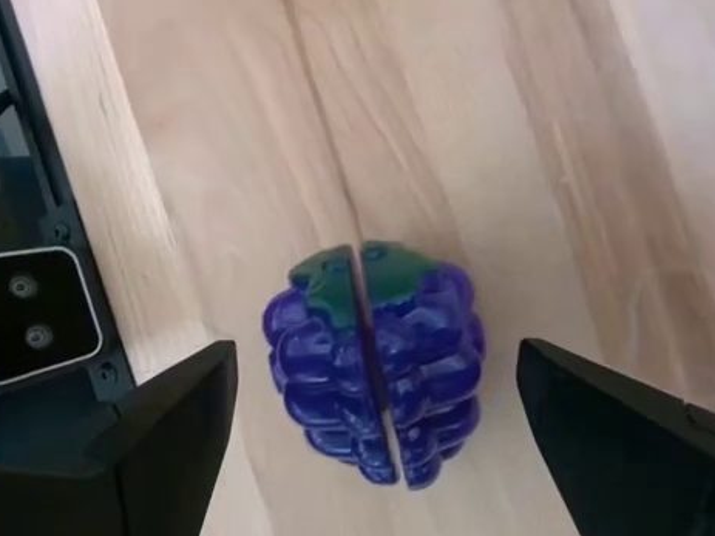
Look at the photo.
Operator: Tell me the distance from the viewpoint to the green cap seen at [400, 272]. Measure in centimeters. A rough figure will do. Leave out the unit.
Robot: 11
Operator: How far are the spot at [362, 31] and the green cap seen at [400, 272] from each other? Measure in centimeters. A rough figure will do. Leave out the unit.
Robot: 7
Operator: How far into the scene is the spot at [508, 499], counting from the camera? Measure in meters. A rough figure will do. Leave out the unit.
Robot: 0.13
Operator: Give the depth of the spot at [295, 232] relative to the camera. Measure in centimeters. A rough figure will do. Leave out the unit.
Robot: 15
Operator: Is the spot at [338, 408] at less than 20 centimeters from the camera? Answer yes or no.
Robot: Yes
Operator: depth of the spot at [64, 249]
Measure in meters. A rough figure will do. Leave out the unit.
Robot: 0.18
